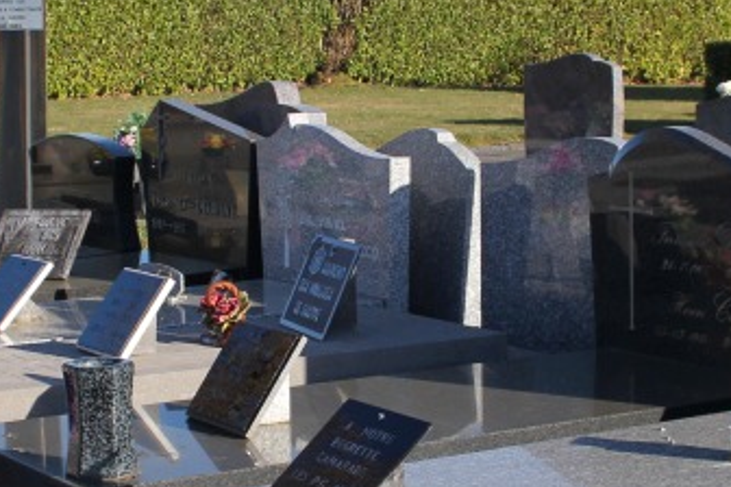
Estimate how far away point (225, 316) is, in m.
7.004
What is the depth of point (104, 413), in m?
4.934
